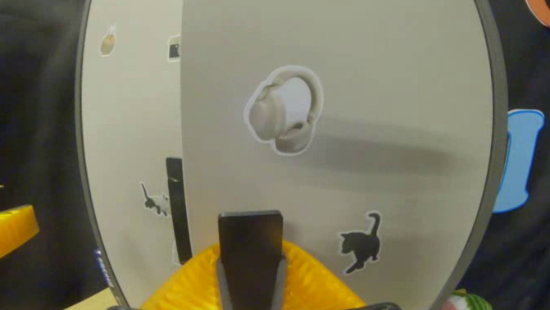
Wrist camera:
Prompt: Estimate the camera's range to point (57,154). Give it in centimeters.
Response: 58.8 cm

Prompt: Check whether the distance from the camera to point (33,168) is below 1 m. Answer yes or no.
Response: yes

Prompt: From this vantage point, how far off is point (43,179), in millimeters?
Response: 547 mm

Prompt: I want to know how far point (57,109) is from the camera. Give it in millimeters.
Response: 579 mm

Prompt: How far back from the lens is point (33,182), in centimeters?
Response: 51.5 cm

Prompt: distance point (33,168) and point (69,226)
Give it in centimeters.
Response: 23.3 cm

